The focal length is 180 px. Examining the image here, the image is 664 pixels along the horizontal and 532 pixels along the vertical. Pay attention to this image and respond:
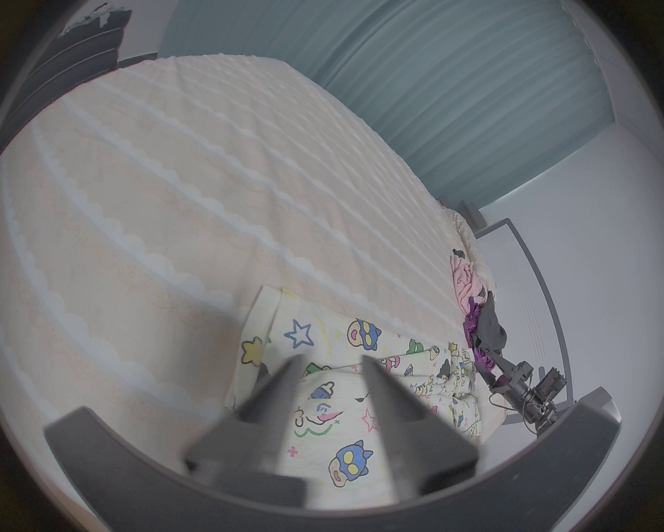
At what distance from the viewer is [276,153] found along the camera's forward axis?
0.809 ft

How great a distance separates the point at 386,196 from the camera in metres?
0.46

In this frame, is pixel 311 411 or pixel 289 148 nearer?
pixel 311 411

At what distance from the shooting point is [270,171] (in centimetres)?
22.2

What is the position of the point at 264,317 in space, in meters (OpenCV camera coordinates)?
(-0.056, 0.043, 0.143)

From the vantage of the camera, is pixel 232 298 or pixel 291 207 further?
pixel 291 207

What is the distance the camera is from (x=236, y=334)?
126 mm

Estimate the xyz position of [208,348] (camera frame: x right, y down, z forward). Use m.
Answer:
(-0.089, 0.060, 0.108)

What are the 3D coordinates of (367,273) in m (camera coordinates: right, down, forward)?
(0.054, 0.011, 0.261)

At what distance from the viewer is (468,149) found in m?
1.04

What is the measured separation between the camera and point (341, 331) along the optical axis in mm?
178

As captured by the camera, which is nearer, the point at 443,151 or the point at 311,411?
the point at 311,411

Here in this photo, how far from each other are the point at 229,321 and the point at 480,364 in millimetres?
695

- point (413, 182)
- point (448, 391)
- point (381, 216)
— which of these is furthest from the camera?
point (413, 182)

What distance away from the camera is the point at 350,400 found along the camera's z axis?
0.14 metres

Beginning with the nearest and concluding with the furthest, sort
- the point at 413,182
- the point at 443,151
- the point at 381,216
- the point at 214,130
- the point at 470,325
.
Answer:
the point at 214,130, the point at 381,216, the point at 470,325, the point at 413,182, the point at 443,151

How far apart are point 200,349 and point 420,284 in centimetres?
39.4

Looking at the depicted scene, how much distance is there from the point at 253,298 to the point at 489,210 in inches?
82.47

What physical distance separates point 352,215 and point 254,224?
0.583ft

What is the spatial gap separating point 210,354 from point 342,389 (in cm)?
11.2

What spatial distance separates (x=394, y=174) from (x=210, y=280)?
72.3 centimetres

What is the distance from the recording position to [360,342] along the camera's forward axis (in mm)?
188

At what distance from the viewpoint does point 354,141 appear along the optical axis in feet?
1.70
